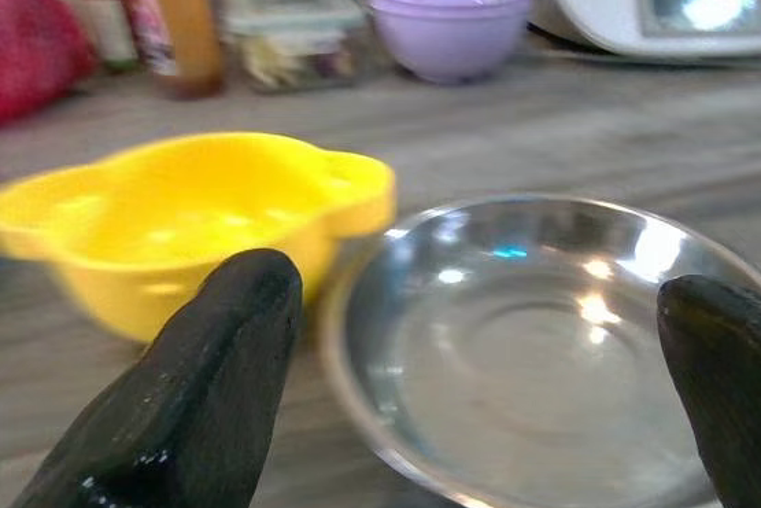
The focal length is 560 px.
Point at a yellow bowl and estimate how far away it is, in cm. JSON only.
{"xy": [132, 227], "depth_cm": 23.4}
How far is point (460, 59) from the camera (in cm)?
46.4
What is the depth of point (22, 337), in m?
0.23
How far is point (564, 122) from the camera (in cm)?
42.1
